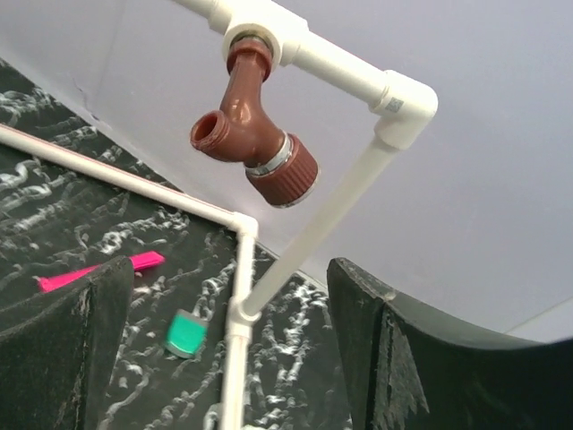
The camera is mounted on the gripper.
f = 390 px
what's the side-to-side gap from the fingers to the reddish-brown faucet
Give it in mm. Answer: right 3 millimeters
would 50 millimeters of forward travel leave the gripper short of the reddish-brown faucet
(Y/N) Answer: Y
